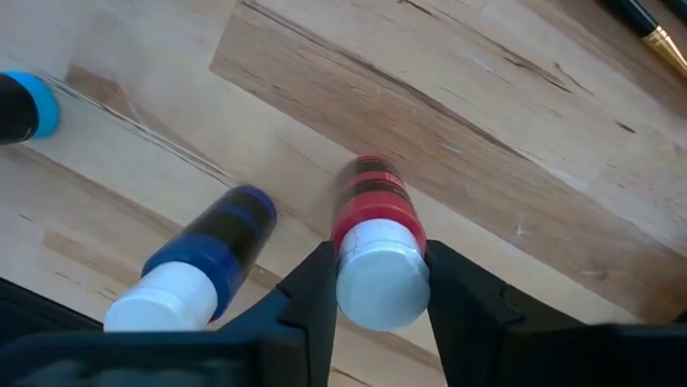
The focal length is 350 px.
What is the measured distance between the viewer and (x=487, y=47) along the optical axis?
0.540ft

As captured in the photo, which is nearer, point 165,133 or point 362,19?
point 362,19

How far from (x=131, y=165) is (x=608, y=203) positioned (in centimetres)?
26.4

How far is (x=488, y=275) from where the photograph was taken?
0.077 meters

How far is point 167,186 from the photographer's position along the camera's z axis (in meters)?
0.194

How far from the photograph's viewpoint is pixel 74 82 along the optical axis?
177mm

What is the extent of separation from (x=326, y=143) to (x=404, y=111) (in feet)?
0.142

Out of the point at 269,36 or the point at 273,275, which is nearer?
the point at 269,36

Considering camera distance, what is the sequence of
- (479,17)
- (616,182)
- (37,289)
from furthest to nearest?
(37,289) → (616,182) → (479,17)

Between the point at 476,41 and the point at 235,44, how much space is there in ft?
0.383

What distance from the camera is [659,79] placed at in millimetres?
166

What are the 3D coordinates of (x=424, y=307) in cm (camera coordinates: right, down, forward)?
(2.1, 3.1, 9.5)

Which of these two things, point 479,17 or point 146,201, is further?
point 146,201

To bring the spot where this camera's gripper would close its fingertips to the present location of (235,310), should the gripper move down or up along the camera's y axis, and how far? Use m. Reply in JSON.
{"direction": "down", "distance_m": 0.055}

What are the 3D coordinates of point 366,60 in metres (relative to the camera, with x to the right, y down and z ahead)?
(0.009, -0.066, 0.169)

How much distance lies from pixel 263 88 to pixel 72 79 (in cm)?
10.0

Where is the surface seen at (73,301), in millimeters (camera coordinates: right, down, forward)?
(-180, 69, 223)

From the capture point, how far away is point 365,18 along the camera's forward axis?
163 millimetres

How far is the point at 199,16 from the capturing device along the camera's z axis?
0.542 feet

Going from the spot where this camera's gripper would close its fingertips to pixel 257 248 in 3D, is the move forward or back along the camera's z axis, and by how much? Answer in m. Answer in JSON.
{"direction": "forward", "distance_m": 0.053}

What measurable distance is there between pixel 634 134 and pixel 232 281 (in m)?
0.206

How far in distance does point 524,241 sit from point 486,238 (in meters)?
0.022

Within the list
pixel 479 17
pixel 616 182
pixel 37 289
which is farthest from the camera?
pixel 37 289

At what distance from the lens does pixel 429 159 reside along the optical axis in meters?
0.184

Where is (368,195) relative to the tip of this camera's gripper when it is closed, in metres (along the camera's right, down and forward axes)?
(-0.004, -0.019, 0.012)

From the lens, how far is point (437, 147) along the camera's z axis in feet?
0.595

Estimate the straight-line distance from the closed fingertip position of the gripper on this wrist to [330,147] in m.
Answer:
0.089
